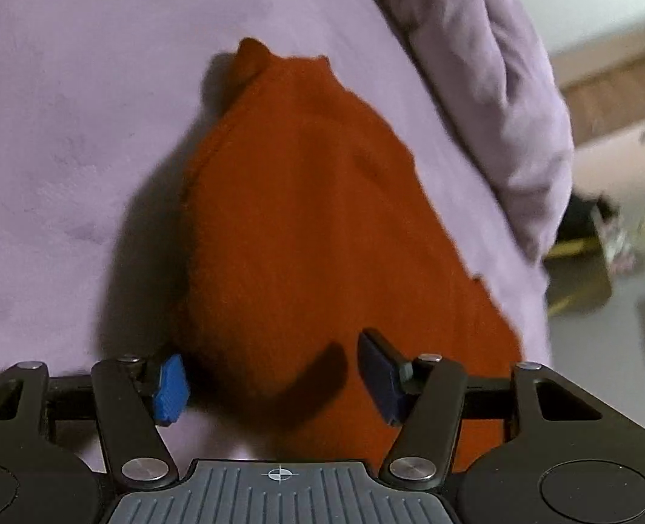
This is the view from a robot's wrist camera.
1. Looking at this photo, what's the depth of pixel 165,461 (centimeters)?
6.4 centimeters
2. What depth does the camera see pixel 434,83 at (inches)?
21.8 inches
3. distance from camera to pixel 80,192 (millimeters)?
133 millimeters
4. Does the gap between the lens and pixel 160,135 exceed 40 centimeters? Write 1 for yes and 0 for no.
0
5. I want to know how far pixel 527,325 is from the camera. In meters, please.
0.628 meters
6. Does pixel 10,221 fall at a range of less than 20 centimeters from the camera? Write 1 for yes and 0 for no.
1
